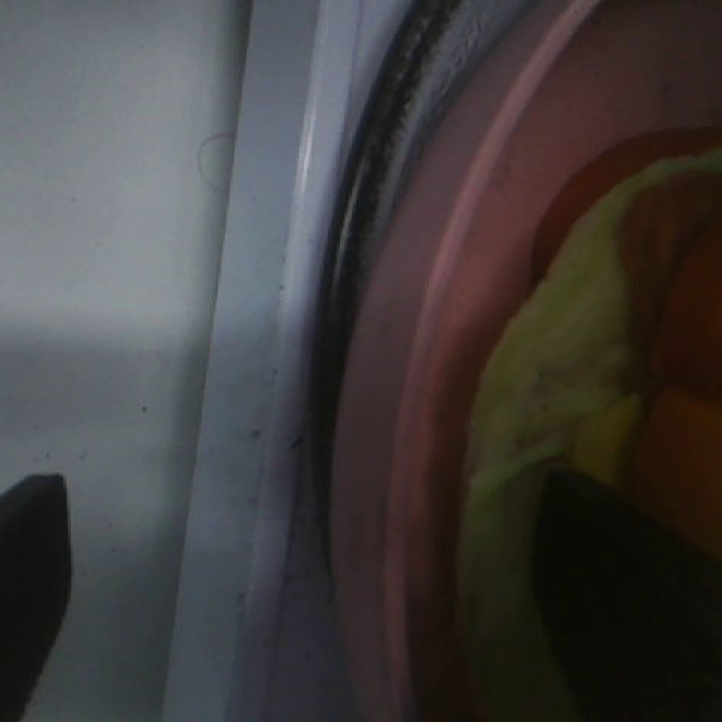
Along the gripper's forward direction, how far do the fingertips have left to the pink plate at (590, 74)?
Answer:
3.1 centimeters
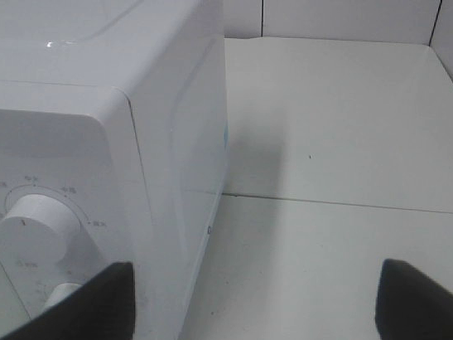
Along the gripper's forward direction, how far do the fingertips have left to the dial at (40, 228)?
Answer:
9.6 centimeters
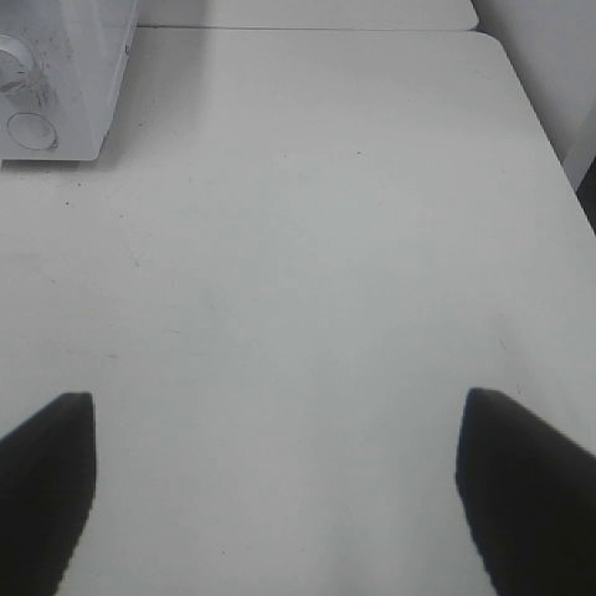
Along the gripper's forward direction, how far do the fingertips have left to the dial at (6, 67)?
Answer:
35.3 centimeters
